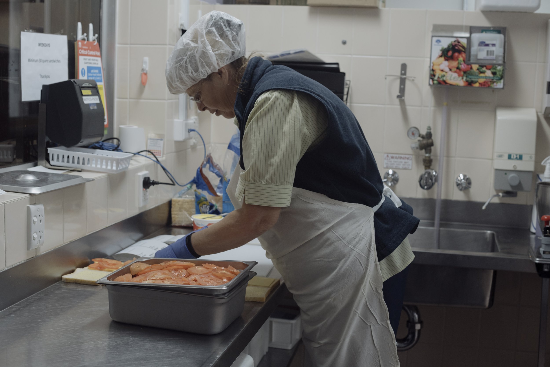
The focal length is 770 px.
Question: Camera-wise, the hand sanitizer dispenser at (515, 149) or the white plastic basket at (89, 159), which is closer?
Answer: The white plastic basket.

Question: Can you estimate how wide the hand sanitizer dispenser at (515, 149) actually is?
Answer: Approx. 0.15 metres.

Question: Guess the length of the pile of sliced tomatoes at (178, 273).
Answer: Approx. 0.30 metres.

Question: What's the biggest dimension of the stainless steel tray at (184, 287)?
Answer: Approx. 0.36 metres.

